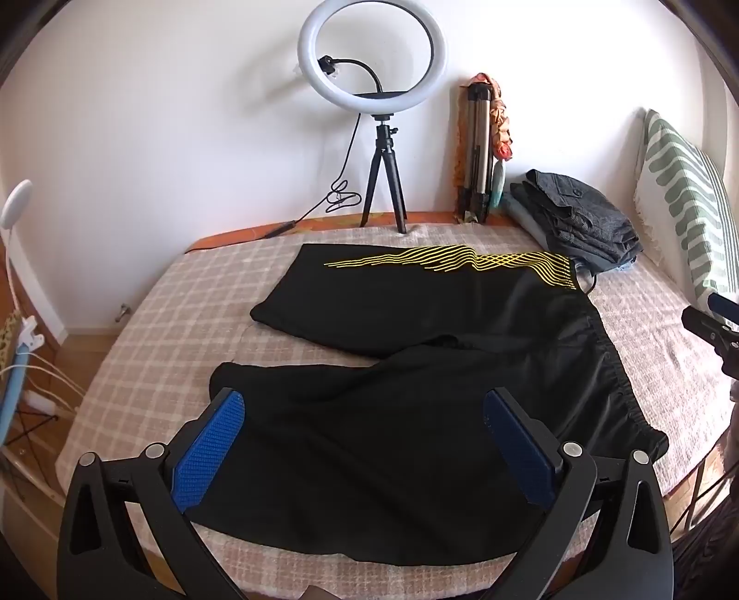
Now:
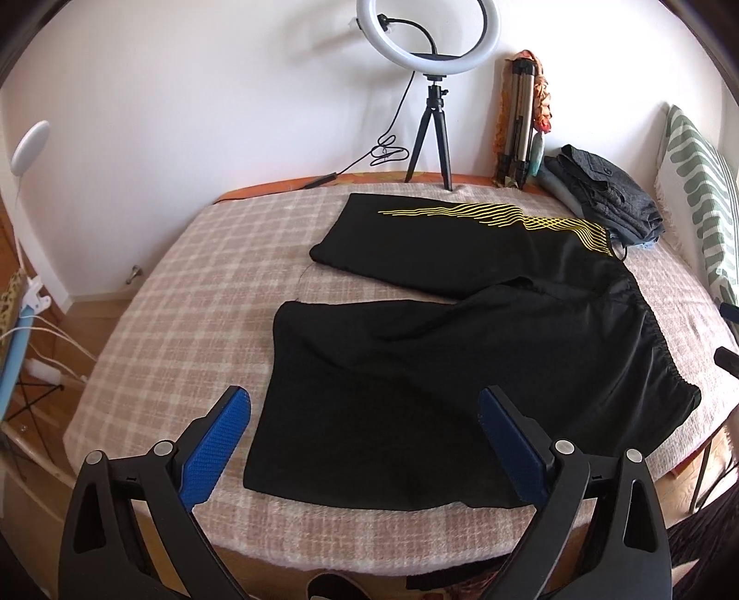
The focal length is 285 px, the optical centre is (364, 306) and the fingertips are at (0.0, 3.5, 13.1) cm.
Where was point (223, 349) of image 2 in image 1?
[176, 401]
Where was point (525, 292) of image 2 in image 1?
[448, 351]
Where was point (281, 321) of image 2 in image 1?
[214, 383]
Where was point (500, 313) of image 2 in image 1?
[419, 374]
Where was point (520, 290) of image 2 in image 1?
[442, 348]
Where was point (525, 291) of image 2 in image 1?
[449, 350]
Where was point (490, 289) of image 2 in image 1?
[408, 350]
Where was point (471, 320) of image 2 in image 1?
[388, 382]
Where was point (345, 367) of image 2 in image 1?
[263, 428]
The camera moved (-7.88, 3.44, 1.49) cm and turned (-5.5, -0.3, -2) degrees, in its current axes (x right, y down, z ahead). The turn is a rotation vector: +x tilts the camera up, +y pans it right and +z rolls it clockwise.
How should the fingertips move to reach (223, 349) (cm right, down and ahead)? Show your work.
Same point in image 1: (176, 401)
Lens distortion: too large to triangulate
Estimated depth ≈ 26.1 cm
Right of the camera ≈ -14.3 cm
Down from the camera ≈ 4.4 cm
Offset = (right, down, depth) - fingertips = (-14.3, 4.4, 26.1) - (0.0, 3.5, 13.1) = (-14.3, 0.9, 13.0) cm
Between the fingers? no
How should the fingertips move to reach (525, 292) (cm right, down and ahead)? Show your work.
Same point in image 1: (448, 351)
Lens distortion: too large to triangulate
Estimated depth ≈ 25.4 cm
Right of the camera ≈ 16.2 cm
Down from the camera ≈ -1.4 cm
Offset = (right, down, depth) - fingertips = (16.2, -1.4, 25.4) - (0.0, 3.5, 13.1) = (16.2, -4.9, 12.3) cm
Between the fingers? no
